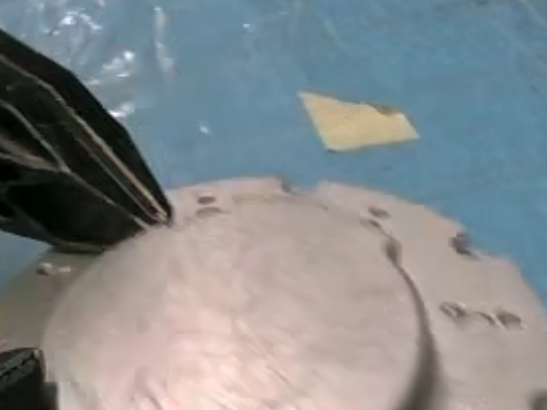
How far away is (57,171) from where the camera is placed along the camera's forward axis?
0.127m

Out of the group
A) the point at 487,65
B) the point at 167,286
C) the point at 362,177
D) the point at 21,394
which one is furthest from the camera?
the point at 487,65

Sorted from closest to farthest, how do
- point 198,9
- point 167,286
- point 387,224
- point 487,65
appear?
1. point 167,286
2. point 387,224
3. point 487,65
4. point 198,9

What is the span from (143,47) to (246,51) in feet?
0.112

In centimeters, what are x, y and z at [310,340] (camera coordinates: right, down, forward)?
(0.5, 1.8, 10.4)

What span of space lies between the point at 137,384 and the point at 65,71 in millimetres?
64

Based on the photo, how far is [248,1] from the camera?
0.920ft

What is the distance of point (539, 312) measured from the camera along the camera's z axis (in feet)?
0.383

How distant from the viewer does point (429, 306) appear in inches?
4.65

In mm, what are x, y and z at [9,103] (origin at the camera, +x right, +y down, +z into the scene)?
(-42, -16, 127)

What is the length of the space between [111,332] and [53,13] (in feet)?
0.673

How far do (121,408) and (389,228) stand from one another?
5.7cm

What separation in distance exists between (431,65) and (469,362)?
0.148 m

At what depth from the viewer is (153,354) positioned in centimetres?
10.2

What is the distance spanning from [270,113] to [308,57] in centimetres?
3.0

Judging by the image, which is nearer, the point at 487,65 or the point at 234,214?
the point at 234,214

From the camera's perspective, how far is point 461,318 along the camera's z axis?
11.6cm

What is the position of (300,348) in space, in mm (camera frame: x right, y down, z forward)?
(3, 19, 102)

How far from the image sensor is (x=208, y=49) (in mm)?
259

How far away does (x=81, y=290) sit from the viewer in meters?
0.114

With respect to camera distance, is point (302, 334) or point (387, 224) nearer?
point (302, 334)

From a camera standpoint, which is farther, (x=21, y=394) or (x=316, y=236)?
(x=316, y=236)

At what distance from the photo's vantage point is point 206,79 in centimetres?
24.6
